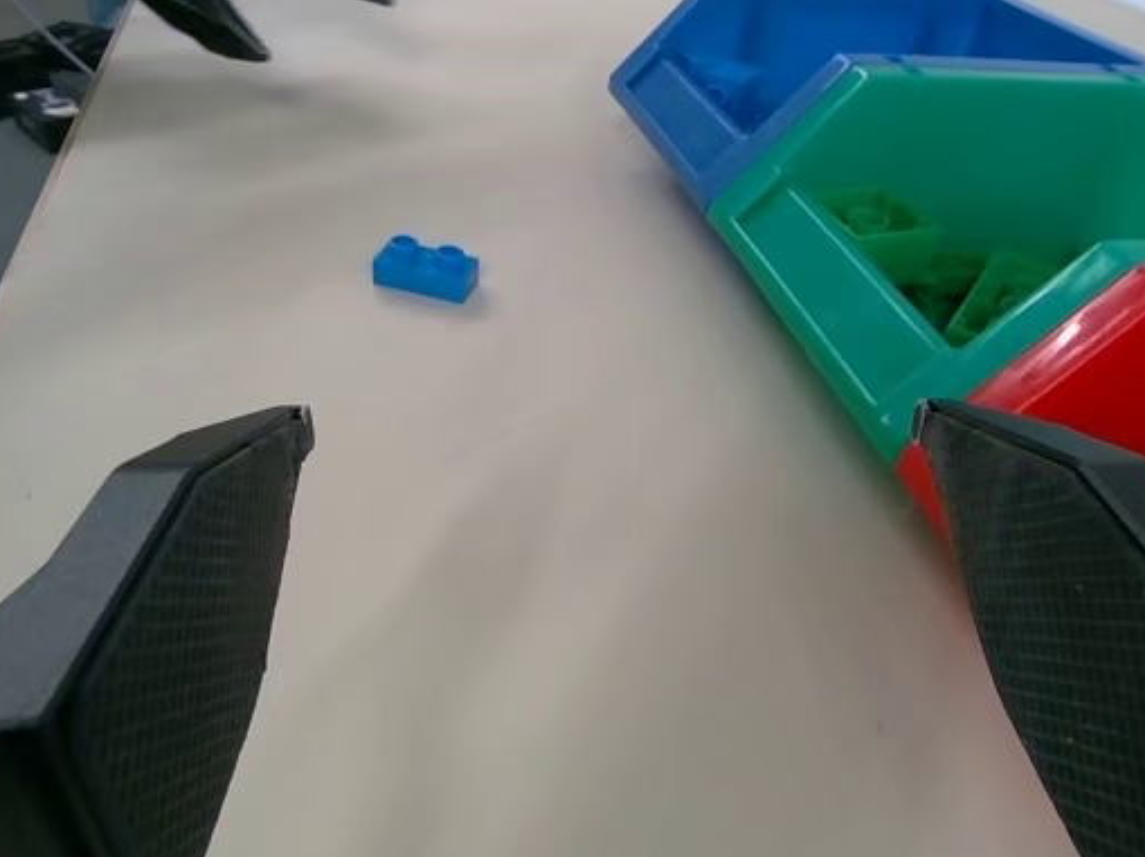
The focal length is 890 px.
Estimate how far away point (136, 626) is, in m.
0.06
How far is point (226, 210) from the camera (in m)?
0.31
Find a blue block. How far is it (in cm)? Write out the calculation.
Location: (412, 268)
Opposite edges: (377, 256), (478, 280)
Size in the image = √((478 − 377)² + (280 − 256)²) = 104 px
True size ≈ 3.3 cm
Depth = focal length × true size / size in the image = 890 × 3.3 / 104 = 28.2 cm
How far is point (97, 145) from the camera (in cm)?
33.3
